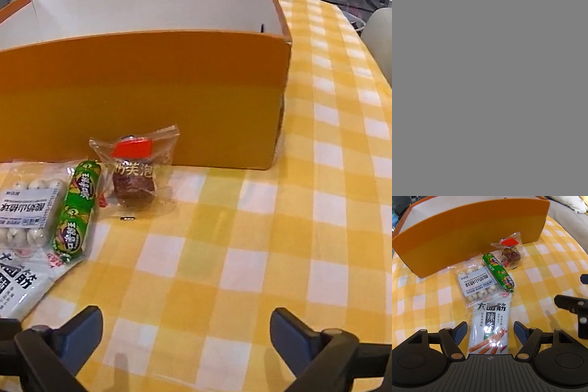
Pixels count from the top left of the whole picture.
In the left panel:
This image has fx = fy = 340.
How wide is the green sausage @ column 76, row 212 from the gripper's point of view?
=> Measured across, the green sausage @ column 76, row 212 comes to 2.3 centimetres.
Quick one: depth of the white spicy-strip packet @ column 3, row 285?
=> The range from the camera to the white spicy-strip packet @ column 3, row 285 is 20.6 centimetres.
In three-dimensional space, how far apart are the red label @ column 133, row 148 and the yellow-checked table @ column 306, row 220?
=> The yellow-checked table @ column 306, row 220 lies at a distance from the red label @ column 133, row 148 of about 13.2 centimetres.
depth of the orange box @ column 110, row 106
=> In this image, the depth of the orange box @ column 110, row 106 is roughly 22.8 centimetres.
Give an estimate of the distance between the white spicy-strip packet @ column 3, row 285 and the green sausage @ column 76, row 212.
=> The straight-line distance between the white spicy-strip packet @ column 3, row 285 and the green sausage @ column 76, row 212 is 7.2 centimetres.
